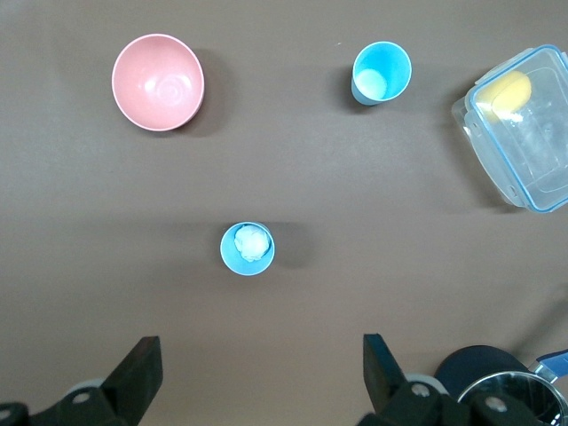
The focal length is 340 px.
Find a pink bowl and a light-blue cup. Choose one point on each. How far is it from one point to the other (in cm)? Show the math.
Pink bowl: at (158, 82), depth ~ 52.2 cm
Light-blue cup: at (382, 67), depth ~ 50.4 cm
Difference in the image plane ~ 33.7 cm
Depth difference = 52.2 - 50.4 = 1.8 cm
Straight-line distance = sqrt(difference in the image plane**2 + depth difference**2) = sqrt(33.7**2 + 1.8**2) = 33.7 cm
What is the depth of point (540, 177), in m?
0.473
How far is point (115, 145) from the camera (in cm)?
54.7
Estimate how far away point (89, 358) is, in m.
0.594
